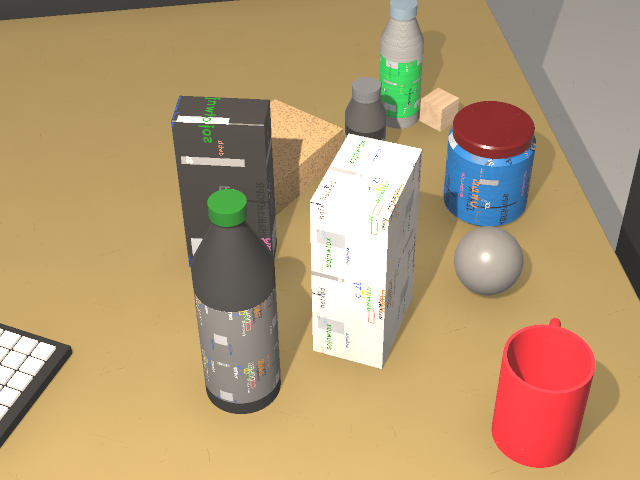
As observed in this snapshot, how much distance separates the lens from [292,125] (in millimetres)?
1195

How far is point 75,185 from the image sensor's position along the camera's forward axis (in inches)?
46.82

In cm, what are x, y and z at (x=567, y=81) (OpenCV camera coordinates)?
(61.3, -39.2, 268.4)

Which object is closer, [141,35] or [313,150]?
[313,150]

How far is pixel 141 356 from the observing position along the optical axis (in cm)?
100.5

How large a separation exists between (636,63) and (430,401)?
200.0 cm

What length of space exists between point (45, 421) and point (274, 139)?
1.311 feet

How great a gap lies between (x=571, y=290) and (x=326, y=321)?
25.7cm

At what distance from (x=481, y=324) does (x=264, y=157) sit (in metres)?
0.260

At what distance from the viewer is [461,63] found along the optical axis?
1359mm

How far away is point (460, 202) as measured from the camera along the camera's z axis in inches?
44.03

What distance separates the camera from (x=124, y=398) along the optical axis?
0.968 m

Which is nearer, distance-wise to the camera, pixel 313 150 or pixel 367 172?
pixel 367 172

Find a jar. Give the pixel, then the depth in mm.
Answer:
[489,163], 1071 mm

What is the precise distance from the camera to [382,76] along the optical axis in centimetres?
122.5

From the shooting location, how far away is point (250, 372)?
919 mm

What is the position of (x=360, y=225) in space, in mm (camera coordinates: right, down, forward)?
(33, -12, 882)
